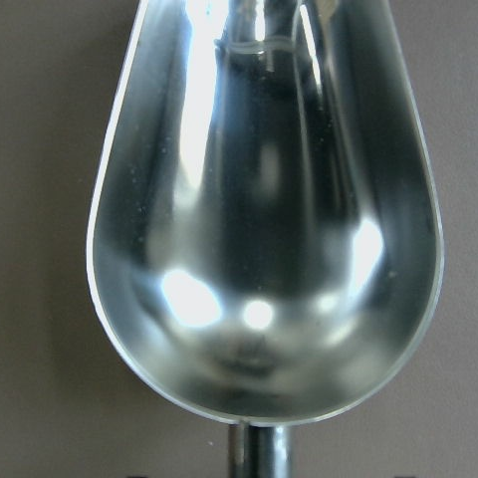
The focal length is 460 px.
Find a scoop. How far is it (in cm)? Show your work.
Position in the image: (264, 239)
Opposite edges: (87, 239), (441, 239)
Apparent size = 441 - 87 = 354 px
Physical size: about 10.6 cm
Depth = focal length * physical size / apparent size = 460 * 10.6 / 354 = 13.8 cm
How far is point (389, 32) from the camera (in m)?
0.150
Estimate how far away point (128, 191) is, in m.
0.135
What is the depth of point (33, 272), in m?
0.169
